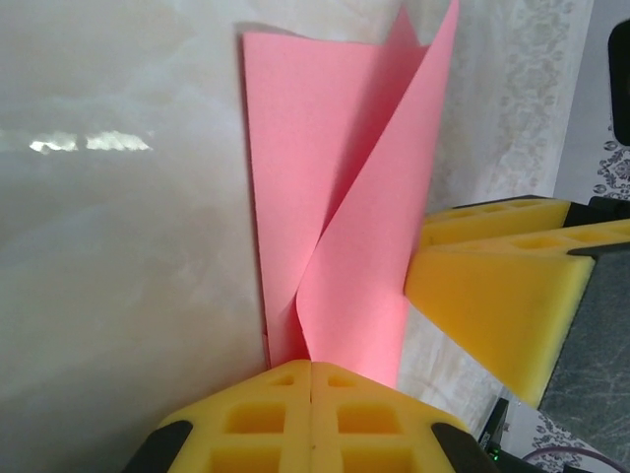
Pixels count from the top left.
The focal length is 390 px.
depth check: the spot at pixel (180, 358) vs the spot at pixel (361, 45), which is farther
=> spot at pixel (361, 45)
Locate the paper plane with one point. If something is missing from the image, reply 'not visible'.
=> (295, 148)
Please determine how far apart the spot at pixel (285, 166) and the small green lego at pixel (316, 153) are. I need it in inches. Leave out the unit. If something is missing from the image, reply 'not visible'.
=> not visible
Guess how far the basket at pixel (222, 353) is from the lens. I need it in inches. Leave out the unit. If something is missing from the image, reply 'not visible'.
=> not visible
